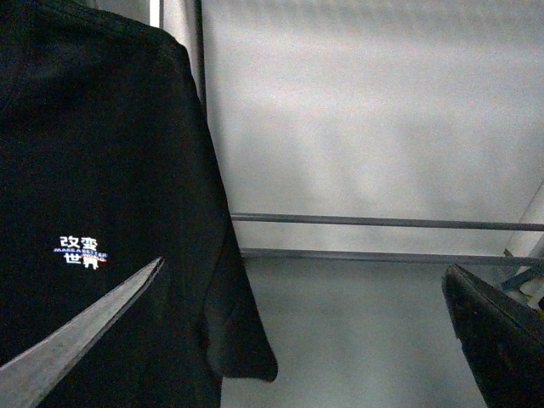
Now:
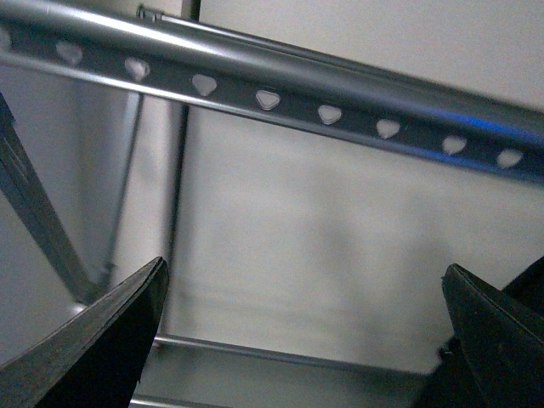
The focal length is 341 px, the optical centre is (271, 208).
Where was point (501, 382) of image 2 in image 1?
on the gripper
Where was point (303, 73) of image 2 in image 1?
out of view
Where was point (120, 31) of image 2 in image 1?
out of view
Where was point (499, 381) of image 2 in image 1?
on the gripper
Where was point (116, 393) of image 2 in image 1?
on the gripper
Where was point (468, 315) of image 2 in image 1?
on the gripper
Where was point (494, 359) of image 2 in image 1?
on the gripper
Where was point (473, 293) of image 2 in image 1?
on the gripper
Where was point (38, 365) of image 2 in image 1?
on the gripper
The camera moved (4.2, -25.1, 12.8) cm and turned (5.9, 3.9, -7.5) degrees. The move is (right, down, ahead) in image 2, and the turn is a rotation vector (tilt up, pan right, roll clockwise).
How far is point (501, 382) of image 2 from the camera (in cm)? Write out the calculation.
In image 1: it moves with the camera, so can't triangulate
Depth by eye ≈ 7.8 cm
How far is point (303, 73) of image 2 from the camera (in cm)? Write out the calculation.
In image 1: out of view, so can't triangulate
Depth by eye ≈ 24.4 cm
